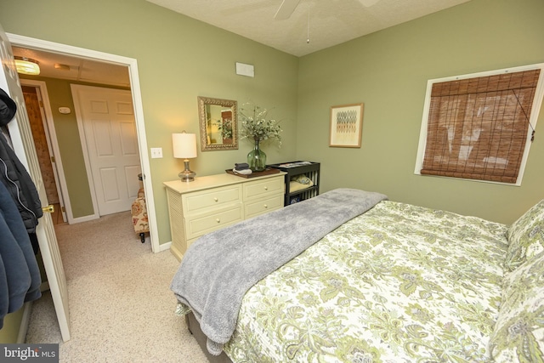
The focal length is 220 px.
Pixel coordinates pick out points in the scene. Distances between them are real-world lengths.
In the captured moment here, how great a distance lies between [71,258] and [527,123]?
4827mm

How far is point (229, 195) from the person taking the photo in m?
2.50

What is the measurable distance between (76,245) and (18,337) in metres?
1.59

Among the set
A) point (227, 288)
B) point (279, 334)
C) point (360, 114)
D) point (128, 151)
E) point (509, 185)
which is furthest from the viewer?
point (128, 151)

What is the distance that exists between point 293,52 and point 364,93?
53.0 inches

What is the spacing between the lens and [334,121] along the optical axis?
3.30 meters

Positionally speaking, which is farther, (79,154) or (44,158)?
(44,158)

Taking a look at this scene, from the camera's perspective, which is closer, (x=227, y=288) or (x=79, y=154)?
(x=227, y=288)

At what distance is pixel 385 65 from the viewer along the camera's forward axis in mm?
2715

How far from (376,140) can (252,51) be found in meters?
2.13

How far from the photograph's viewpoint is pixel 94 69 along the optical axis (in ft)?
9.29

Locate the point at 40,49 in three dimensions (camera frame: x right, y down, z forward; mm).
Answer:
(-1860, -1058, 1730)

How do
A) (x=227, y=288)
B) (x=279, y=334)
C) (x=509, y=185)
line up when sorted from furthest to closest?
(x=509, y=185), (x=227, y=288), (x=279, y=334)

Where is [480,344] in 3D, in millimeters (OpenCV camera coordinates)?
(678, 531, 701)

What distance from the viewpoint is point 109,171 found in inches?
147

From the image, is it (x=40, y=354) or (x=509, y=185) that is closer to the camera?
(x=40, y=354)

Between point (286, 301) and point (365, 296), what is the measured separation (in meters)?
0.33

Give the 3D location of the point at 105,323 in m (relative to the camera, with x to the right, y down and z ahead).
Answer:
(-1.25, 1.06, 1.62)

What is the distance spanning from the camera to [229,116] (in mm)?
2938

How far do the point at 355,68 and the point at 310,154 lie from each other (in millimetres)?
1412

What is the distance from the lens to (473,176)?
2.27 metres

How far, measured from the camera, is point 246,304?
3.09 ft

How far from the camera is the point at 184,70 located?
247 cm
